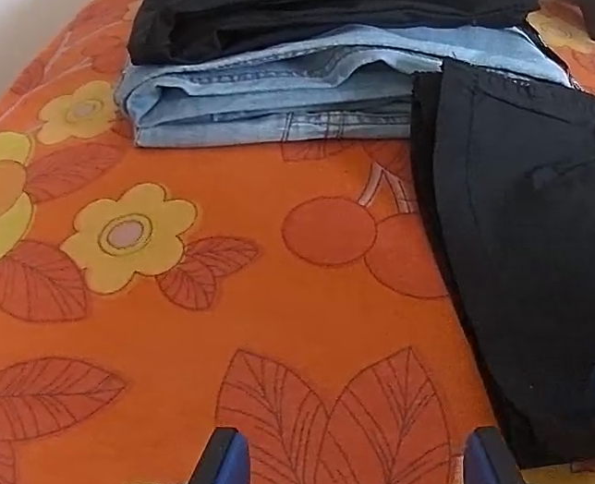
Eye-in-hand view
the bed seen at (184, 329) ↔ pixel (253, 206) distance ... 7.1 cm
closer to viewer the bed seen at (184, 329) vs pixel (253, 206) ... the bed seen at (184, 329)
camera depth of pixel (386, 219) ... 25.3 cm
